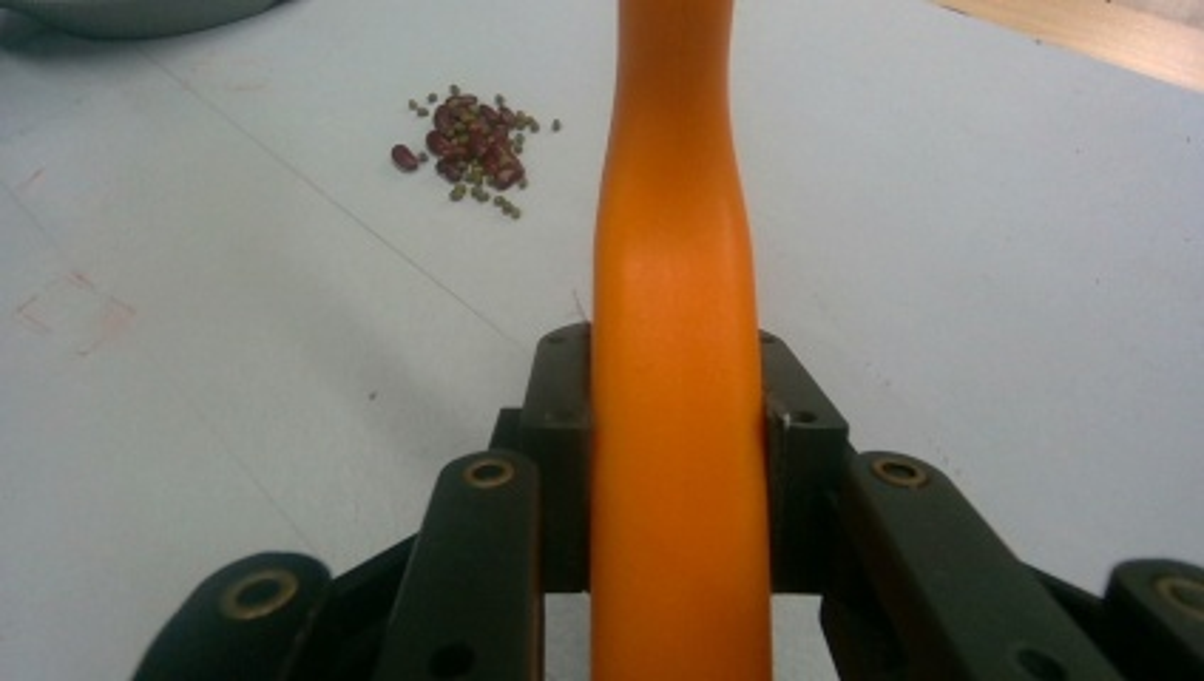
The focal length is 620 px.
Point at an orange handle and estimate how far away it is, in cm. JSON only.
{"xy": [680, 563], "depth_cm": 7.3}
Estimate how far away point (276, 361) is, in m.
0.224
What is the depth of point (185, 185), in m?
0.275
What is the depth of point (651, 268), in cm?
8.8
